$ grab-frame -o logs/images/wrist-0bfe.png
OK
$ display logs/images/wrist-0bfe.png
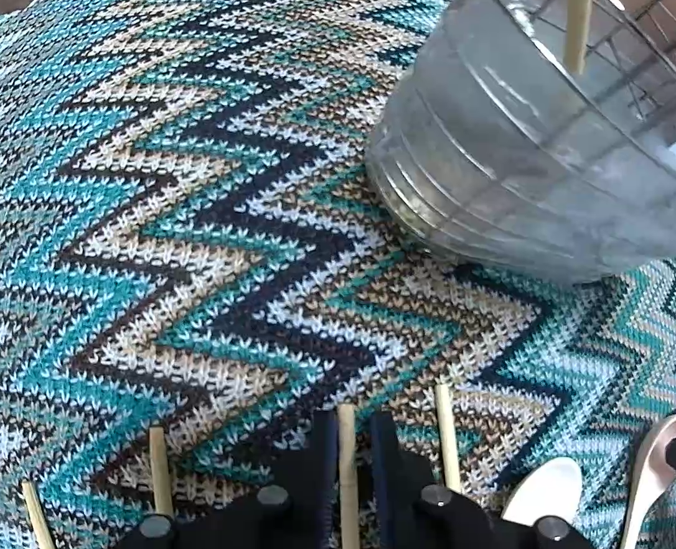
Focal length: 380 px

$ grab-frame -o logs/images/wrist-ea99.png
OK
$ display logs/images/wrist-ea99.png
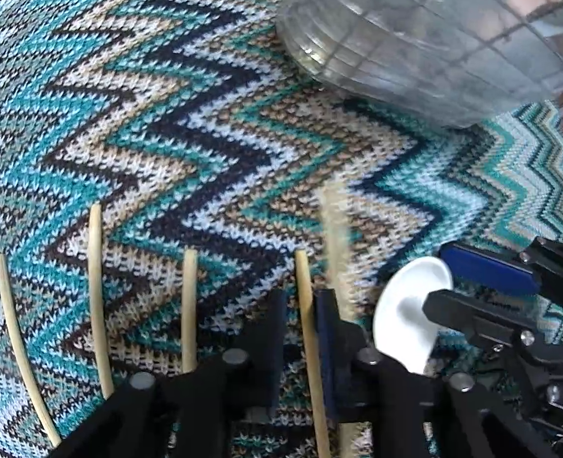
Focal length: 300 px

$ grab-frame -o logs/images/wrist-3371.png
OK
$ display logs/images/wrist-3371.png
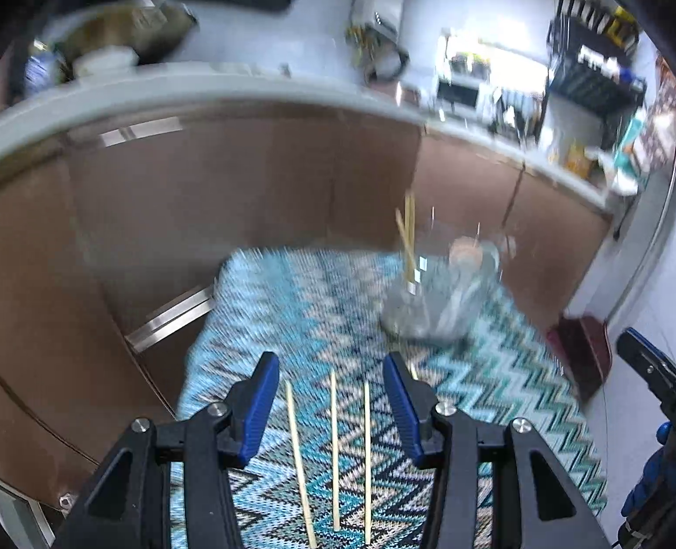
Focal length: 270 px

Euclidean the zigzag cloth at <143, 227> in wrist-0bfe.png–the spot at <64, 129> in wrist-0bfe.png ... 68 mm
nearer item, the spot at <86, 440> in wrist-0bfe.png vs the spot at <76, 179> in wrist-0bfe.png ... The spot at <86, 440> in wrist-0bfe.png
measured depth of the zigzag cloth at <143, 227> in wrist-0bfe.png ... 121 mm
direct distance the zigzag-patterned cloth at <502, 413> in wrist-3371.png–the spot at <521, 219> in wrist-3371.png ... 920 mm
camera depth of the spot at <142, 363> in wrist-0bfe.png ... 108 mm
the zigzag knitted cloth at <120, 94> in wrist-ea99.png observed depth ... 107 mm
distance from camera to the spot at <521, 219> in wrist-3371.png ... 907 mm
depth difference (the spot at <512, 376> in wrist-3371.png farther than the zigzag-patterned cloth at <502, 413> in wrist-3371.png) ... 56 mm
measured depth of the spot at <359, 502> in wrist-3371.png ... 189 mm
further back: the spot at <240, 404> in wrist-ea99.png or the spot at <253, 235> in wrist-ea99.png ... The spot at <253, 235> in wrist-ea99.png
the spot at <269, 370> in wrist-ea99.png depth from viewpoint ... 77 mm
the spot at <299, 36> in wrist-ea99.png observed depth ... 99 mm
